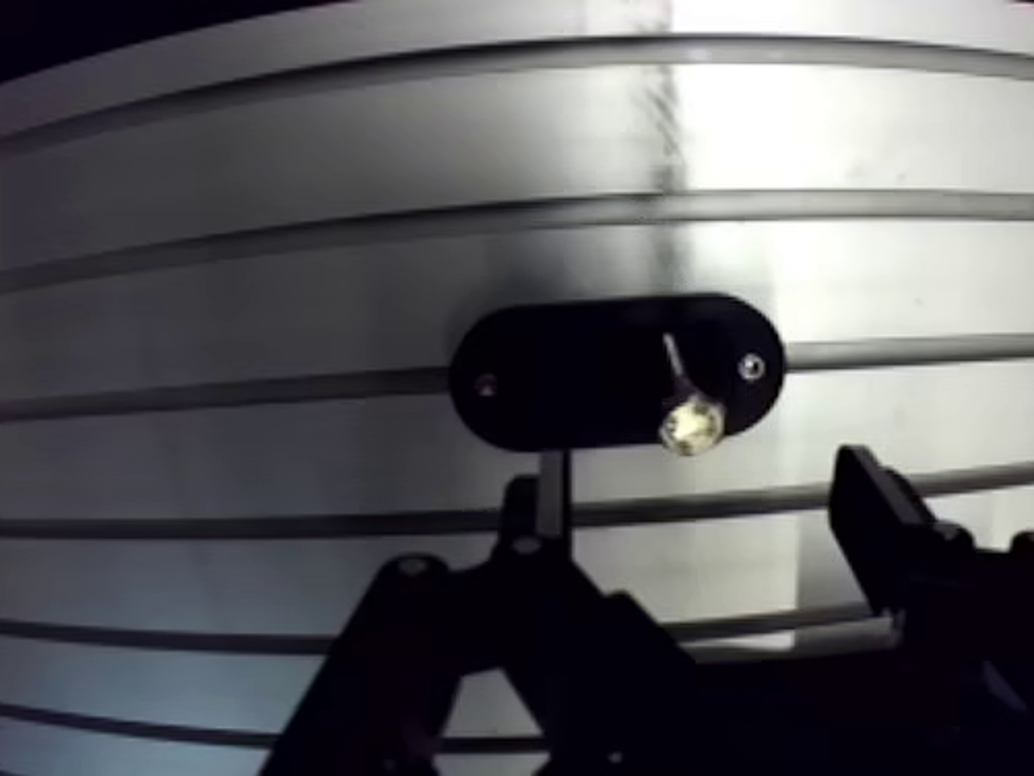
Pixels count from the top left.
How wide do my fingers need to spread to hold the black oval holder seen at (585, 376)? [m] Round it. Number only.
0.05
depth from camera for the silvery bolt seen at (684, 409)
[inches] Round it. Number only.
8
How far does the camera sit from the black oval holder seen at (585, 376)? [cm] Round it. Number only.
24
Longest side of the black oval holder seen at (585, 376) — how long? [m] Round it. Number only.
0.11
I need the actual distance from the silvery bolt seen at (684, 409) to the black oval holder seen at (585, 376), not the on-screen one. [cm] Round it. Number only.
5
